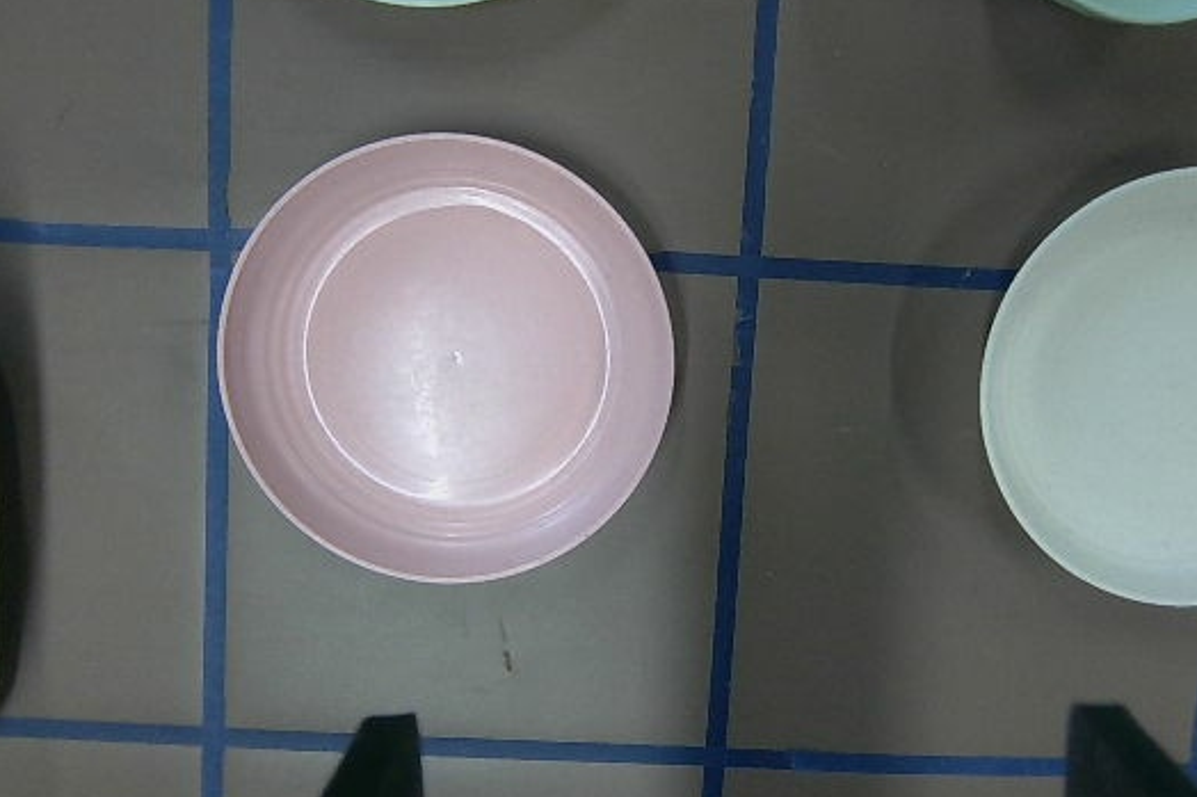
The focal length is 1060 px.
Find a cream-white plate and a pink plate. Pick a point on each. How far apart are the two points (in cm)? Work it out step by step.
Cream-white plate: pixel (1179, 400), depth ≈ 50.2 cm
Pink plate: pixel (448, 339), depth ≈ 49.5 cm
Offset in the image plane ≈ 34.6 cm
Depth offset = 50.2 − 49.5 = 0.7 cm
Total distance = √(offset in the image plane² + depth offset²) = √(34.6² + 0.7²) = 34.6 cm
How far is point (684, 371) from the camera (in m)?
0.50
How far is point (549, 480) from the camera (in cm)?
50.1
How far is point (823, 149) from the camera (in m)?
0.49
